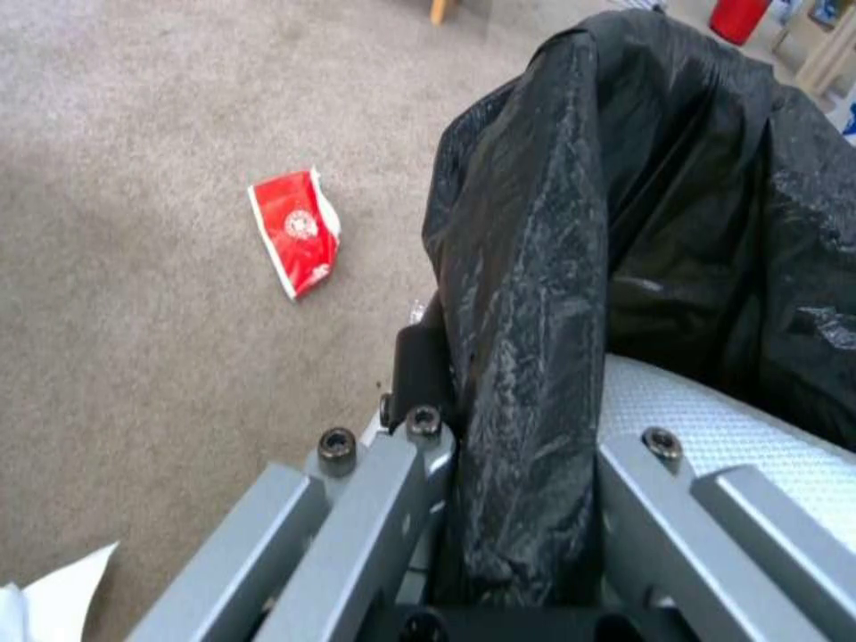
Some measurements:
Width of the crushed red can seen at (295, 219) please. 9.9 centimeters.
